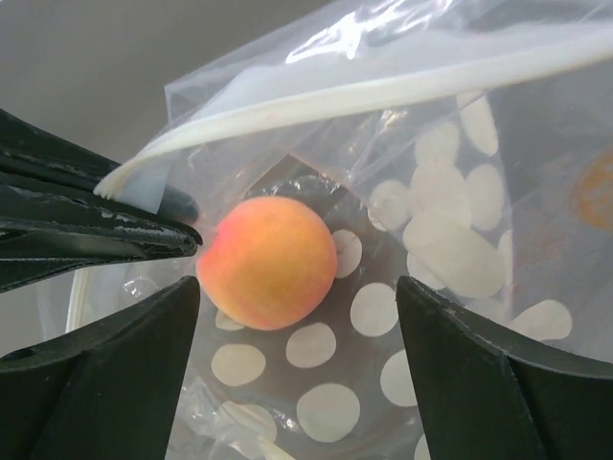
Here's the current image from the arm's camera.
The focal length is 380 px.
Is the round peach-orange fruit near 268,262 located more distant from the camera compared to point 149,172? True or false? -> true
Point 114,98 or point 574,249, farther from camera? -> Of point 114,98 and point 574,249, the camera is farther from point 114,98.
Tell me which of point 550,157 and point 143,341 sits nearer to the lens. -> Point 550,157 and point 143,341 differ in depth, and the closer of them is point 143,341.
